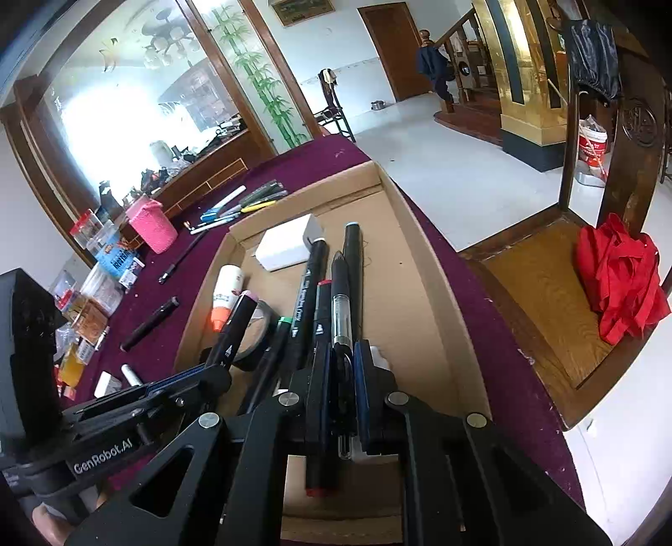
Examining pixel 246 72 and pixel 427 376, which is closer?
pixel 427 376

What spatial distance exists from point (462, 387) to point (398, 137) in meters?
2.933

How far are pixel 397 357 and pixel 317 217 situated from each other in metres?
0.199

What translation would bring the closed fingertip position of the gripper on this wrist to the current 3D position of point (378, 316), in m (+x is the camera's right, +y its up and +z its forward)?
(0.026, 0.015, 0.041)

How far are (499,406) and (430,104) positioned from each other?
4325 mm

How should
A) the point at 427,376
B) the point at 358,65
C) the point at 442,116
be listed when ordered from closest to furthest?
the point at 427,376 → the point at 442,116 → the point at 358,65

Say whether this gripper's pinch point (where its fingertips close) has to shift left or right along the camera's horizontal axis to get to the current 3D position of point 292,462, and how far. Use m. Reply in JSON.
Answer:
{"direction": "left", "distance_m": 0.028}

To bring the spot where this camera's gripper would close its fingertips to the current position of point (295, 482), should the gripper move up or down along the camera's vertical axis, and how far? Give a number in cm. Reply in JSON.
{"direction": "down", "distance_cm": 7.7}

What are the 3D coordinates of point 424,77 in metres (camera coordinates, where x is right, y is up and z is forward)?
(1.561, 3.717, 3.342)

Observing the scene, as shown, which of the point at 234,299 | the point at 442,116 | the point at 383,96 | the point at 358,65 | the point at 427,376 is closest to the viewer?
the point at 427,376

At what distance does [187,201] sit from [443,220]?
4.495 ft

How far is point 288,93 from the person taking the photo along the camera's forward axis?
1.020 meters

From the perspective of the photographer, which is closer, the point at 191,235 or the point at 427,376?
the point at 427,376

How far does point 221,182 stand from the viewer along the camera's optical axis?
1103 millimetres

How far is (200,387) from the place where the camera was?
0.121m

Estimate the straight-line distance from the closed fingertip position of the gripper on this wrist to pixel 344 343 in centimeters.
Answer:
1.0

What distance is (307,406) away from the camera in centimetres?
7.6

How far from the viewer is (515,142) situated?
1.378 meters

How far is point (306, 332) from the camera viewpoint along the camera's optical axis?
6.58 inches

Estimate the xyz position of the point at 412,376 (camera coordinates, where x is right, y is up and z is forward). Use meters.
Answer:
(0.042, -0.051, 0.133)

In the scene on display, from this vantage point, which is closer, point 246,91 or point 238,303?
point 238,303

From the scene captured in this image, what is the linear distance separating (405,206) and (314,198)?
0.136m

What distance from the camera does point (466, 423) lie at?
6.2 cm

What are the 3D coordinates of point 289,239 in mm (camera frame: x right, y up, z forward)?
(-44, 41, 232)

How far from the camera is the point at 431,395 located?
121 mm

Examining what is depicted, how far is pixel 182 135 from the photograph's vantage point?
1019 mm

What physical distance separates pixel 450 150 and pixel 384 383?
2.338 metres
